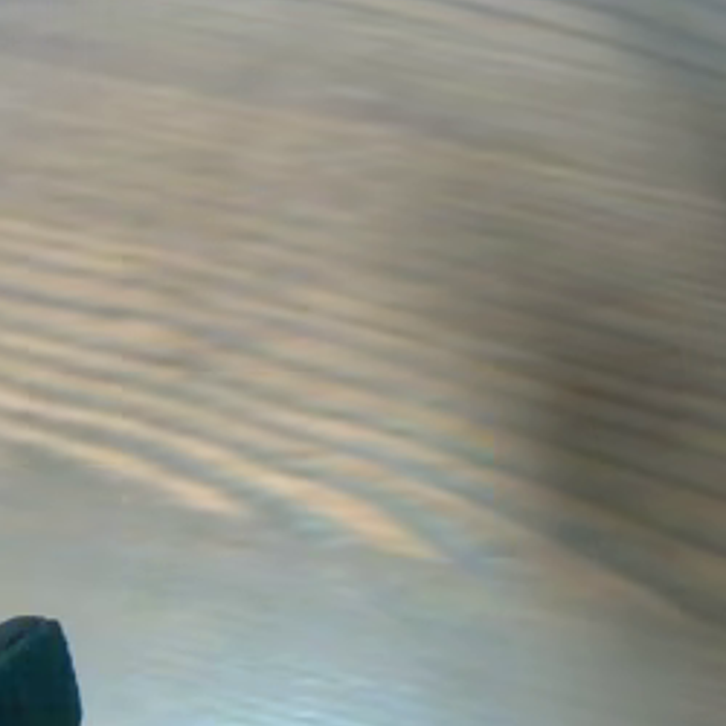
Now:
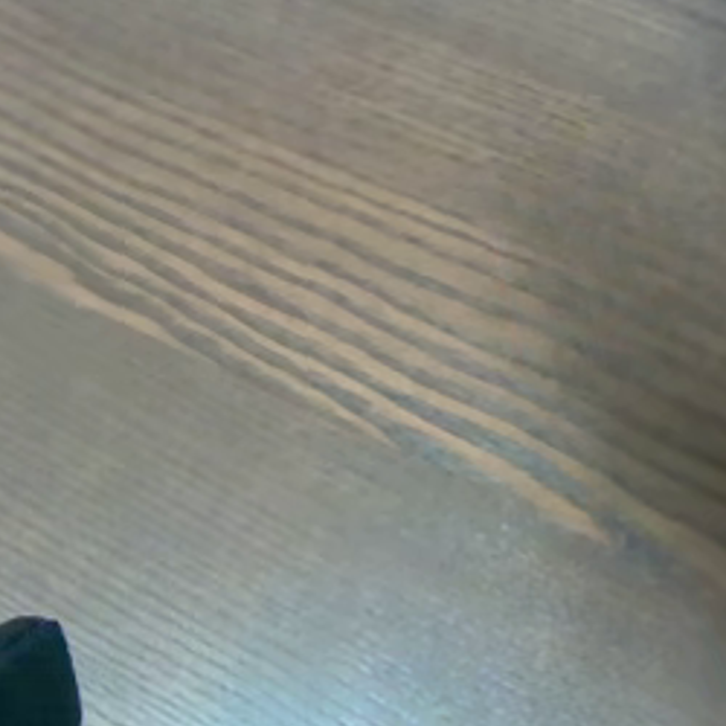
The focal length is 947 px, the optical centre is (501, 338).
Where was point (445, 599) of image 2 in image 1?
[81, 606]
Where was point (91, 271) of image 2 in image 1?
out of view
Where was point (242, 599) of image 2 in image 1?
out of view
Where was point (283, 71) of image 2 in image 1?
out of view
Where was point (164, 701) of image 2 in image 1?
out of view
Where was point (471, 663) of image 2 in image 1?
[114, 663]
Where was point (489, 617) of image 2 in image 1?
[127, 614]
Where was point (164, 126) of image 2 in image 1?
out of view
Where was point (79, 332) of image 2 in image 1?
out of view
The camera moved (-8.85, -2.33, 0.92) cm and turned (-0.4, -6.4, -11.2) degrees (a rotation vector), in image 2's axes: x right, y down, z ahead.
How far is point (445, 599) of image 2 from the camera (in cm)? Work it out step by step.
Same point in image 1: (81, 606)
Lens distortion: small
Without the rotation = (81, 606) rotated by (0.4, 6.4, 11.2) degrees = (161, 515)
Shift in x = 161 - 445 = -284 px
Pixels from centre = 161 - 501 = -340 px
Depth = (focal length · move right - pixels from centre · move ahead) / shift = (947 · (-8.85) - (-340) · 0.92) / (-284) = (-8380.95 - (-312.8)) / (-284) = -8068.15 / (-284) = 28.4 cm
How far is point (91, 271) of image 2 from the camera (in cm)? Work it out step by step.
Same point in image 1: out of view, so can't triangulate
Depth by eye ≈ 32.1 cm
